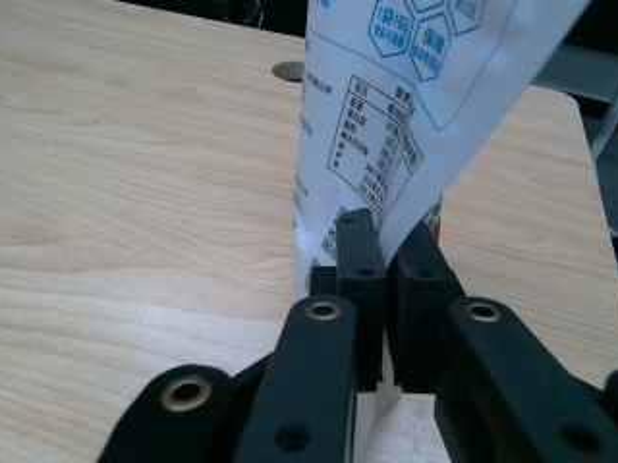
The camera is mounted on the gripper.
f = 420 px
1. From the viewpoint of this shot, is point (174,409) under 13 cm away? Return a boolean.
true
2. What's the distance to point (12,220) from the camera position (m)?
0.226 m
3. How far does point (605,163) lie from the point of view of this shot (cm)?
144.9 cm
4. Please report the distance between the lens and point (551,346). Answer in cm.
17.6 cm
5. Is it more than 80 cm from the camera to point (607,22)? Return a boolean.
true
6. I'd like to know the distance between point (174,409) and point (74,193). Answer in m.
0.223 m
